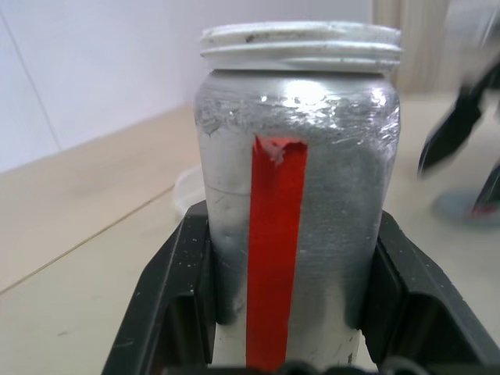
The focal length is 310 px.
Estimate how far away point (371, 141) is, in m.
0.057
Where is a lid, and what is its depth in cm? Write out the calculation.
Pixel: (266, 46)
Endpoints: (201, 43), (399, 48)
Size in the image = √((399 - 201)² + (48 - 43)²) = 198 px
Actual size ≈ 3.8 cm
Distance = focal length × actual size / size in the image = 310 × 3.8 / 198 = 5.9 cm
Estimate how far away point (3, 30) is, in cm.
54.0
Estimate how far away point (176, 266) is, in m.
0.063
